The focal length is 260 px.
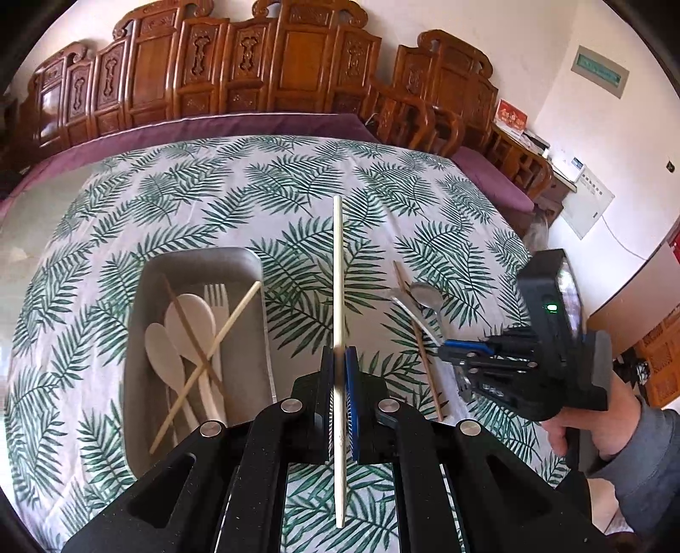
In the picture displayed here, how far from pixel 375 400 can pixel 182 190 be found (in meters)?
0.430

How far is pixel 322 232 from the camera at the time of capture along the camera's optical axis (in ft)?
1.152

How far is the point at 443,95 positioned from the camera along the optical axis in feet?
3.404

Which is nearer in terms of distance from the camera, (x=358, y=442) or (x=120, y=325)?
(x=358, y=442)

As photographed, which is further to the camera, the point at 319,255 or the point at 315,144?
the point at 315,144

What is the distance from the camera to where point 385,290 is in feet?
1.024

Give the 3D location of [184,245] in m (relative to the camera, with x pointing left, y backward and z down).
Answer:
(0.198, -0.288, -0.056)

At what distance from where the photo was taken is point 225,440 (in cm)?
6.4

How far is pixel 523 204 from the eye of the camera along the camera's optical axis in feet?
3.096

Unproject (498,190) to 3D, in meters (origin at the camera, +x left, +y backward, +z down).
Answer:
(-0.673, -0.901, -0.418)

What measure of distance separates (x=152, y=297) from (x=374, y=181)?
42.0 cm

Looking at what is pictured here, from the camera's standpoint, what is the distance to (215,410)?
17.9cm

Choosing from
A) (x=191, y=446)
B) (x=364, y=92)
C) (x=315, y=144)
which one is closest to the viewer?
(x=191, y=446)

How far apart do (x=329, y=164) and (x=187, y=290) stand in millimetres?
370

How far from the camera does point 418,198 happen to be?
0.468 m

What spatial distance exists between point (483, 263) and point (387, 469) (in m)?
0.353

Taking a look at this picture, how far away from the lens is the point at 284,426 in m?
0.071

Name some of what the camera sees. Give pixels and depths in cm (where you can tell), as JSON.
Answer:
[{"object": "small side table", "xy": [525, 149], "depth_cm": 97.9}, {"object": "white fork", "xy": [216, 298], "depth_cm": 23.7}, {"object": "pale chopstick", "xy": [338, 272]}, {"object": "grey tray", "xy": [259, 272], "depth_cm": 23.5}, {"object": "spoon", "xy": [425, 294], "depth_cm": 31.2}]
